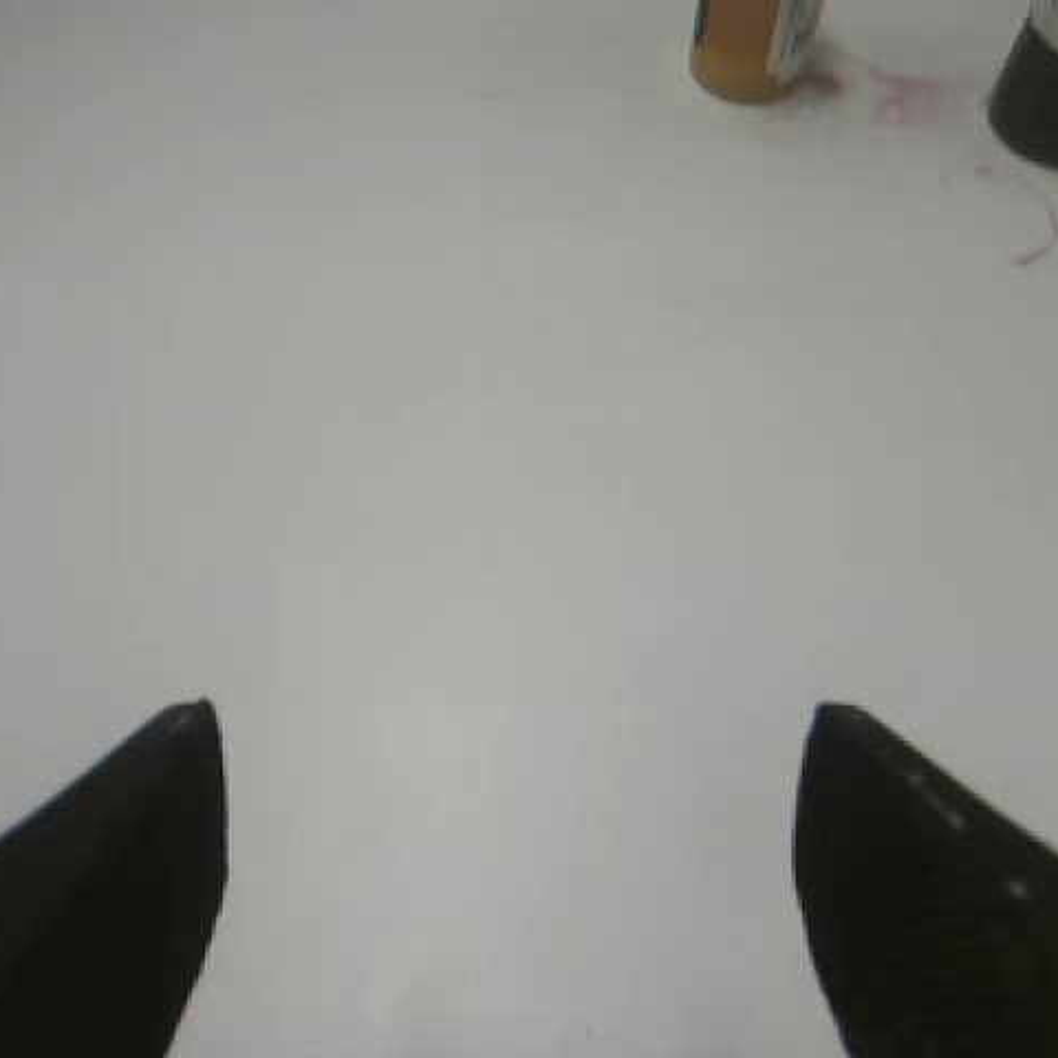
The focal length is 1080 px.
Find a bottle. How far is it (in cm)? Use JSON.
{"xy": [752, 45], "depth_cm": 44.9}
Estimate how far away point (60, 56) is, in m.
0.500
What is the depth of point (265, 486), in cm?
37.9
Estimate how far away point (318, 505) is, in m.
0.374
